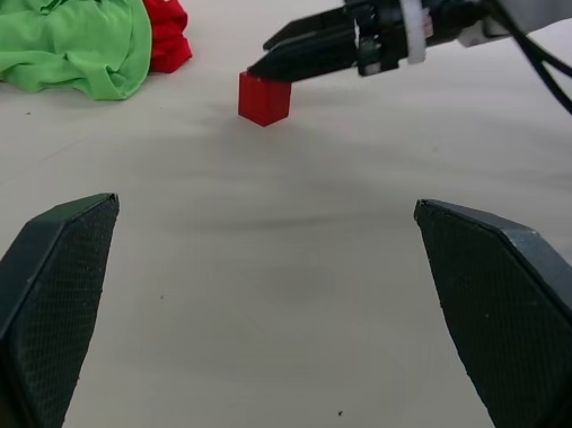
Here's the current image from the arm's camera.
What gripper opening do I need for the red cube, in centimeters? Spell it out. four centimetres
